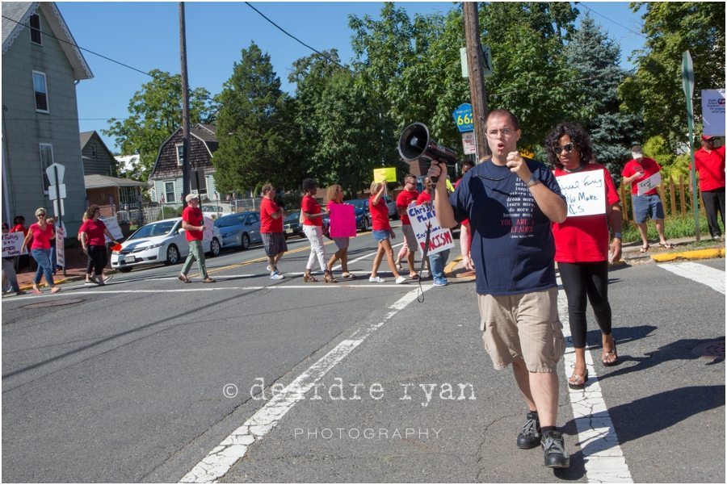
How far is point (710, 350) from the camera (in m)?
5.916
